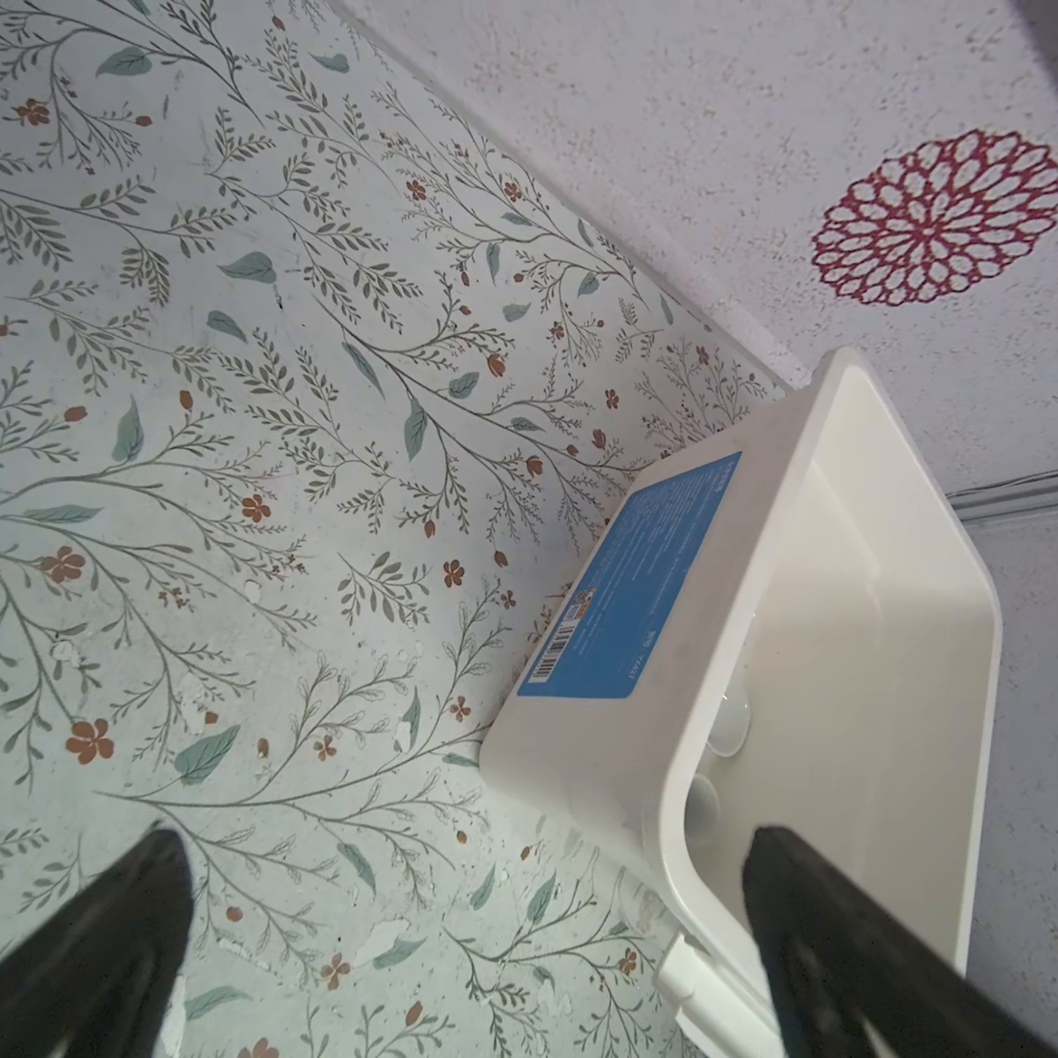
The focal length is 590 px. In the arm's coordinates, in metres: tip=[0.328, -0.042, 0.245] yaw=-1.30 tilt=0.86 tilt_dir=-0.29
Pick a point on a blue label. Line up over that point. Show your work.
Blue label: pixel (599, 644)
Where the gripper would land: (212, 735)
Error right in the picture ≈ 0.193 m
Error up in the picture ≈ 0.041 m
Picture right, in the arm's axes = (cos(yaw), sin(yaw)) = (cos(-1.30), sin(-1.30)) = (0.267, -0.964)
Picture up, in the arm's axes = (-sin(yaw), cos(yaw)) = (0.964, 0.267)
Move = error right × picture right + error up × picture up = 0.193 × (0.267, -0.964) + 0.041 × (0.964, 0.267) = (0.091, -0.175) m
New position = tip + move = (0.328, -0.042) + (0.091, -0.175) = (0.419, -0.217) m
Length of the move = √(0.091² + (-0.175)²) = 0.197 m
Lined up before moving (within 0.02 m)? 0.197 ≥ 0.02, so no
